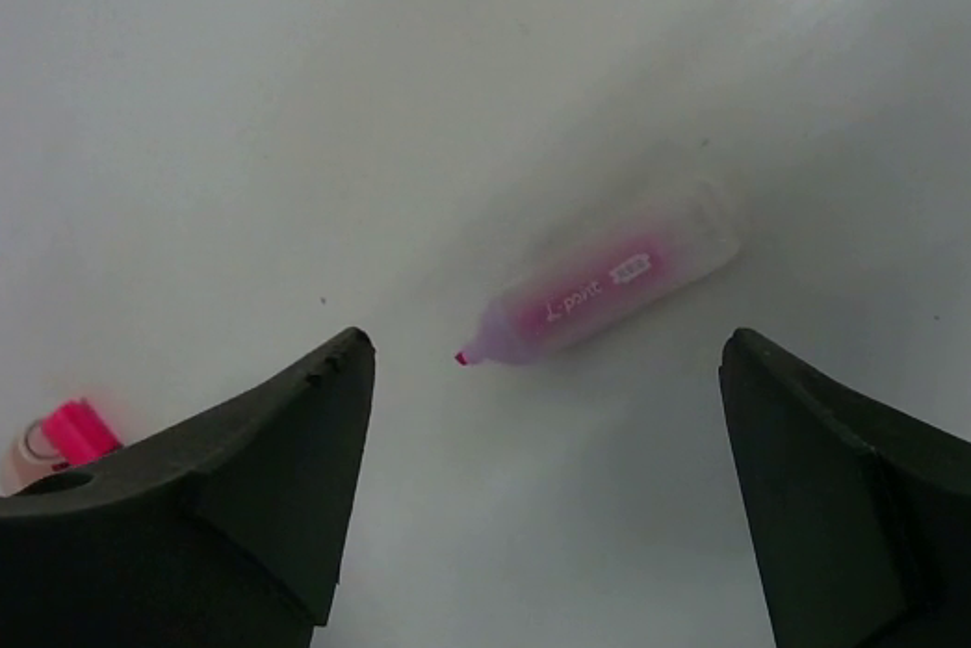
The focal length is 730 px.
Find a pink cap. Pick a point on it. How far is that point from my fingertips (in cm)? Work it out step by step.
Where the fingertips would meet: at (547, 346), depth: about 14.9 cm
Pink cap: at (75, 429), depth: about 35.0 cm
Forward = object depth - fingertip depth = 35.0 - 14.9 = 20.1 cm
Right of the fingertips: about -23.2 cm
Down from the fingertips: about 7.3 cm
Straight-line distance = sqrt(forward^2 + right^2 + down^2) = sqrt(20.1^2 + (-23.2)^2 + 7.3^2) = 31.6 cm
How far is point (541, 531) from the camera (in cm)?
25.4
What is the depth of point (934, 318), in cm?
17.8
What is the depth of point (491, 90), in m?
0.21
